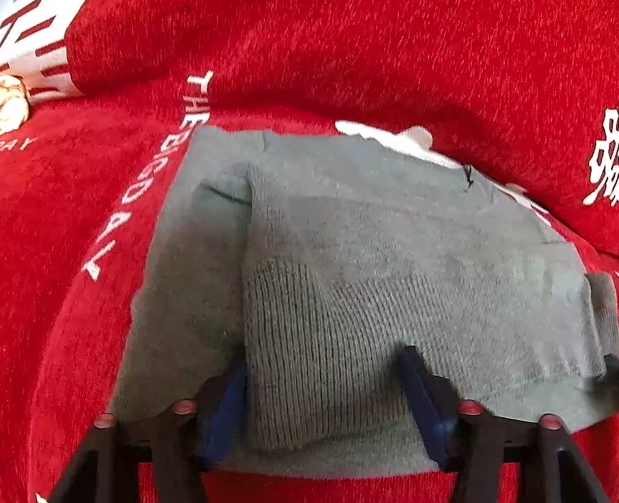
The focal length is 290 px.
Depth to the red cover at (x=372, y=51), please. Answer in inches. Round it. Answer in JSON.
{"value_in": 8}

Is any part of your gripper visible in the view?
Yes, at the bottom edge.

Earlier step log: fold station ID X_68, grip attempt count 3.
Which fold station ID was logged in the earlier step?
X_68

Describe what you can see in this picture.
A folded grey knit garment lies on a red fabric with white lettering, with dark gripper fingers with reddish dots reaching in from the bottom edge.

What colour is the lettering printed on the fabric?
The lettering is white.

